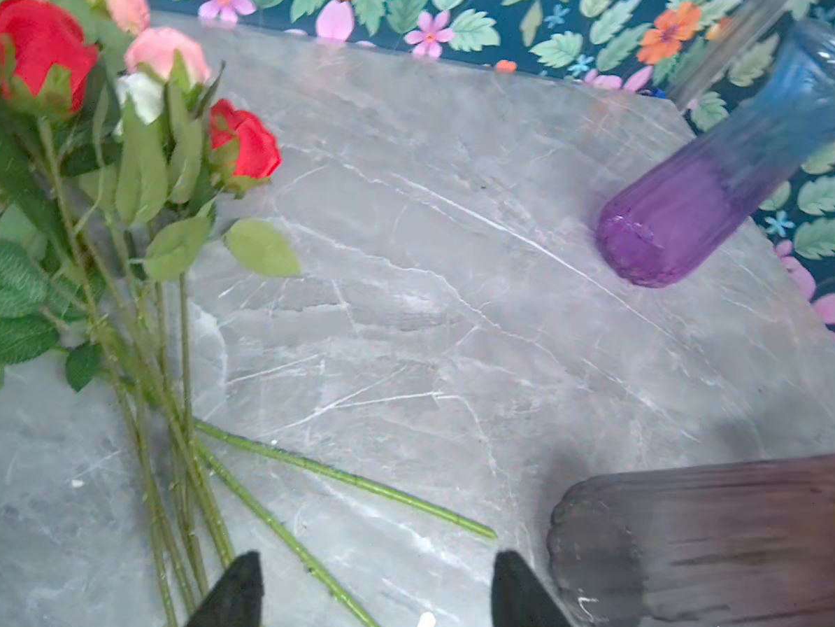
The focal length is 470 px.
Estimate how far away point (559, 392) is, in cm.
40.1
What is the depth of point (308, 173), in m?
0.42
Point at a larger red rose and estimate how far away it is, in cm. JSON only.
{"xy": [46, 36], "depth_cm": 27.0}
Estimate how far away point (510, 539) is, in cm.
32.3
